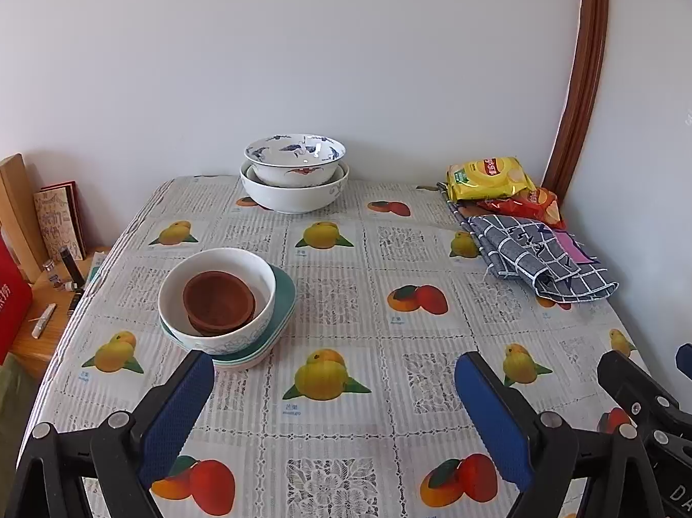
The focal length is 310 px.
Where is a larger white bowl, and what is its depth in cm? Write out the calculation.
Location: (295, 196)
Edge pixels: (244, 188), (344, 188)
Apparent size = 344 - 244 = 100 px
Real size ≈ 16.8 cm
Depth = focal length × real size / apparent size = 310 × 16.8 / 100 = 52.1 cm
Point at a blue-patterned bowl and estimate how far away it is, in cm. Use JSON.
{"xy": [295, 158], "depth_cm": 60.3}
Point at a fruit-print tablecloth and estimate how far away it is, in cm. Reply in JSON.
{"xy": [340, 301], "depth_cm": 39.6}
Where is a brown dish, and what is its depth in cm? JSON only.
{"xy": [219, 301], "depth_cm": 30.4}
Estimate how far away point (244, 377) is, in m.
0.303
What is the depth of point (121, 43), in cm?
42.1
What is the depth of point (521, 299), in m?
0.418
